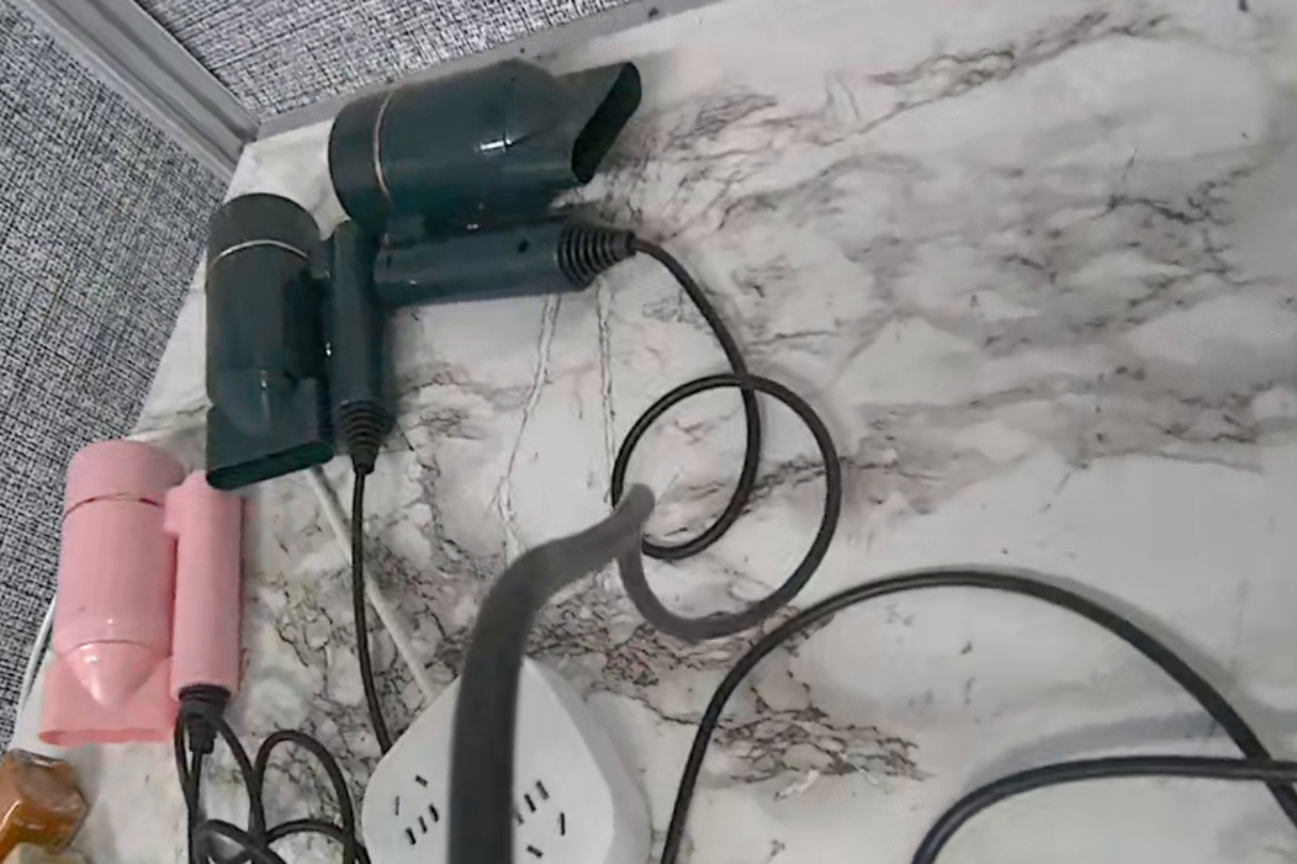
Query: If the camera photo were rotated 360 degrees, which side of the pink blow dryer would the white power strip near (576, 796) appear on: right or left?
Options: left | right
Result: right
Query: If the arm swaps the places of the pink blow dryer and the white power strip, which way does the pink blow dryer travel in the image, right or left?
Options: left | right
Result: right
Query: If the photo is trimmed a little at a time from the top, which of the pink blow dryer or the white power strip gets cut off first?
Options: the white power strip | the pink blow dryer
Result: the pink blow dryer
